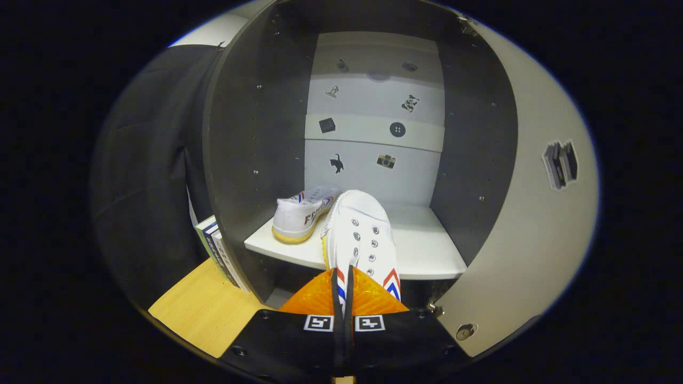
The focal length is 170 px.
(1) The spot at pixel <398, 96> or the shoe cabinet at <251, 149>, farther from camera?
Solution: the spot at pixel <398, 96>
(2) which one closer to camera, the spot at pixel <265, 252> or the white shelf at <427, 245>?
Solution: the spot at pixel <265, 252>
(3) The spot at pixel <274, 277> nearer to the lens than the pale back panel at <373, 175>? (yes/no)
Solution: yes
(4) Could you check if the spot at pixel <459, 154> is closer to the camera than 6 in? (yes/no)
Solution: no
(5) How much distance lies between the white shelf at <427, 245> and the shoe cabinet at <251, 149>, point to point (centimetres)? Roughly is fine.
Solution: 32 cm
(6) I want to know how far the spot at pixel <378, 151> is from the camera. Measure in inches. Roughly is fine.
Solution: 15 in
